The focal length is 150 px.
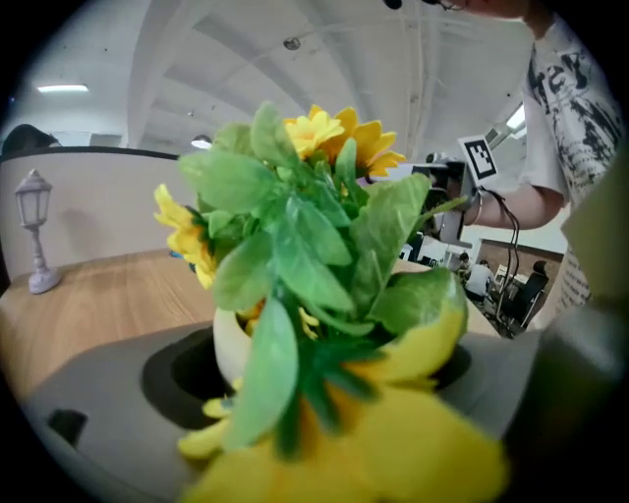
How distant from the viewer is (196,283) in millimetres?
210

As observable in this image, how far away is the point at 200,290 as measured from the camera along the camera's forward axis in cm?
19.8

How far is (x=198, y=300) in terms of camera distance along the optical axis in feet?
0.576

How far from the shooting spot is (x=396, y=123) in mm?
2592

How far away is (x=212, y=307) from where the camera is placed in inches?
6.80

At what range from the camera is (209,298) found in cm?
18.7
